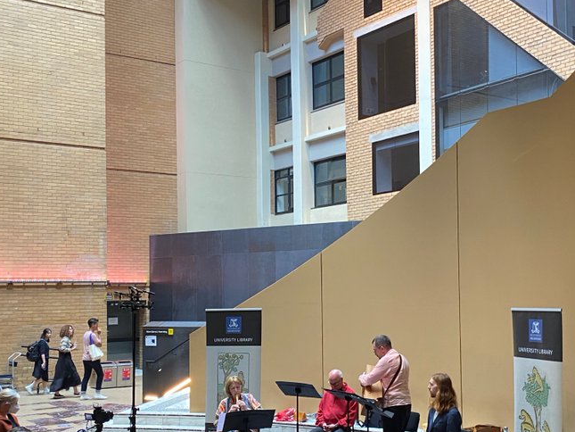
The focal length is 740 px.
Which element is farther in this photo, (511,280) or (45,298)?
(45,298)

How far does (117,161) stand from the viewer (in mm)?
19105

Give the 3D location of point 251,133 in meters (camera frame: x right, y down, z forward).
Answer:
(-0.96, -2.26, 20.79)

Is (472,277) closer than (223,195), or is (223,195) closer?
(472,277)

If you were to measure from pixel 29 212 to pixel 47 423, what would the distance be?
5907 millimetres

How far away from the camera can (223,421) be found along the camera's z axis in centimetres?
763

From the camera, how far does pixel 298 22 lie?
63.6ft

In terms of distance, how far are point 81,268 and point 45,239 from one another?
992mm

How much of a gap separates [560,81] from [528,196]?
221 inches

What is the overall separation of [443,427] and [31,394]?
36.8 ft

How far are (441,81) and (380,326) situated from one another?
743 centimetres

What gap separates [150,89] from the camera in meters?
19.8

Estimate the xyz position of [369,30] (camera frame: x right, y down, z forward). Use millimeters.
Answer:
(1850, -4112, 16782)

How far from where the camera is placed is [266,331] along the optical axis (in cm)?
1028

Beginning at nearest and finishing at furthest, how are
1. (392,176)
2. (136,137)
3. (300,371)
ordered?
1. (300,371)
2. (392,176)
3. (136,137)

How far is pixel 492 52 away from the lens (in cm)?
1346

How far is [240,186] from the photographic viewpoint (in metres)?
20.4

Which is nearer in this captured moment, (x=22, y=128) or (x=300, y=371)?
(x=300, y=371)

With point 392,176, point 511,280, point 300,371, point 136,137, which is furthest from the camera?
point 136,137

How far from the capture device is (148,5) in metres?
20.0

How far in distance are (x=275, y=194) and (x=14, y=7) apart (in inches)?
306

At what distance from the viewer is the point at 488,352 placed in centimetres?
754

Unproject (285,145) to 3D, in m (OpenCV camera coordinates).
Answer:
(-0.03, -1.84, 19.87)
